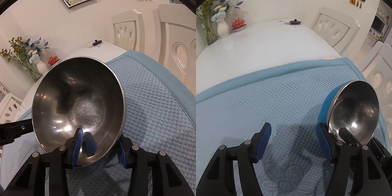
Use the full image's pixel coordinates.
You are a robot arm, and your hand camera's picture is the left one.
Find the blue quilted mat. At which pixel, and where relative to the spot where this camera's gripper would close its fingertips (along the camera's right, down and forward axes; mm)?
[164,120], offset (88, -19, -30)

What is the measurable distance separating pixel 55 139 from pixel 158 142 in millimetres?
135

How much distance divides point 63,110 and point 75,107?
21mm

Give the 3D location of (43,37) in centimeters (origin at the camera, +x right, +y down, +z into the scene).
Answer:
(-45.3, -52.7, 56.3)

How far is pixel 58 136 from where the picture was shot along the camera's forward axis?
11.6cm

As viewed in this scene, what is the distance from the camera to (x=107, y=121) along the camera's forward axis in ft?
0.367

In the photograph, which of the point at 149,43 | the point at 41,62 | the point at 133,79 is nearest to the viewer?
the point at 133,79

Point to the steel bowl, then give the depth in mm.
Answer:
(79, 108), 140 mm

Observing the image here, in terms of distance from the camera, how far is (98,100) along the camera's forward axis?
12.8cm

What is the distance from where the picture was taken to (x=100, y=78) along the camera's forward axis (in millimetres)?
108

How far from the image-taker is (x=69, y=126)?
131mm

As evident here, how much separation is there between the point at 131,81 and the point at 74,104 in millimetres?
109

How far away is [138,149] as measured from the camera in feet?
0.211

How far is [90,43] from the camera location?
26.89 inches

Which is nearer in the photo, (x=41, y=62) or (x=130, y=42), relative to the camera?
(x=130, y=42)

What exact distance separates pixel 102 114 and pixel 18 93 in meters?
0.901

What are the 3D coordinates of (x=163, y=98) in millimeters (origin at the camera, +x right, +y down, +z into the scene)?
(100, -2, 115)

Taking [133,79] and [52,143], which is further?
[133,79]

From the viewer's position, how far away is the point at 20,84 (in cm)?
61.7
